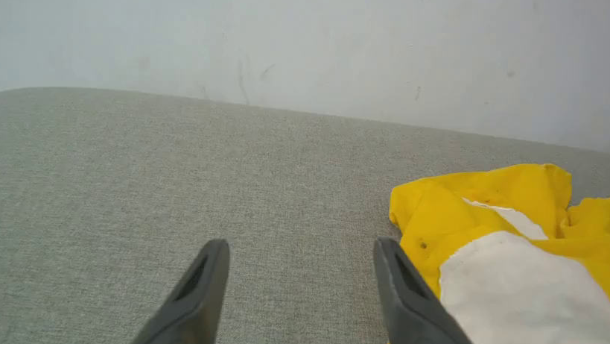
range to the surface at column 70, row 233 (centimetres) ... 23.0
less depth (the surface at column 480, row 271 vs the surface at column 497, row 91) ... surface at column 480, row 271
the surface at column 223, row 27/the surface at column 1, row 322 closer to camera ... surface at column 1, row 322
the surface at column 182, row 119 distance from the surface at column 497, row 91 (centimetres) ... 45.0
